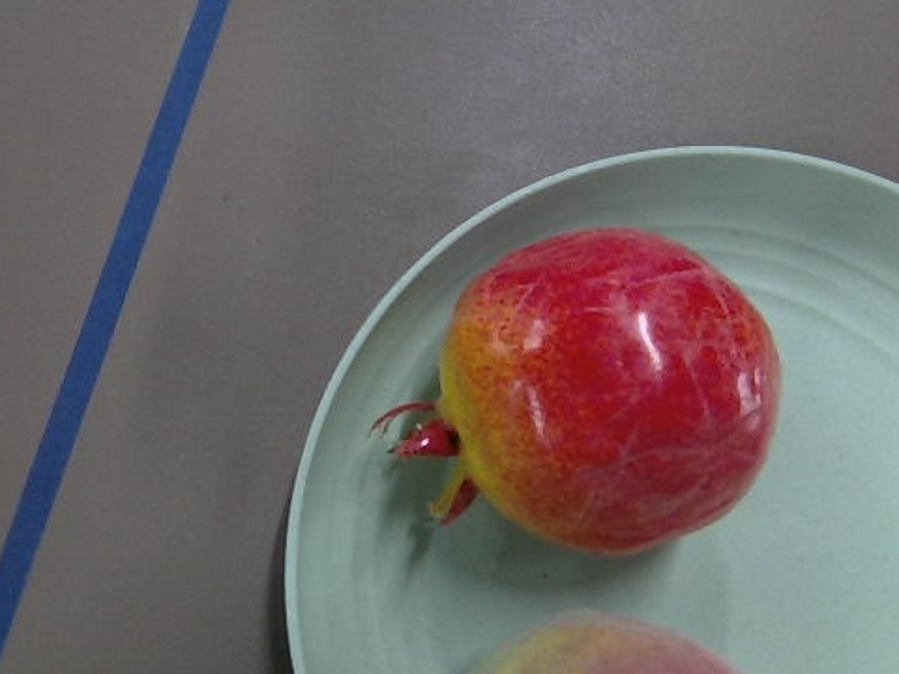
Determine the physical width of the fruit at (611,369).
I'd put it at 7.6 centimeters.

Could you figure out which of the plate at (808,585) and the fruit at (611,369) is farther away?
It's the plate.

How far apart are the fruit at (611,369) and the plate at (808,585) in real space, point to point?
Approximately 10.7 centimeters.

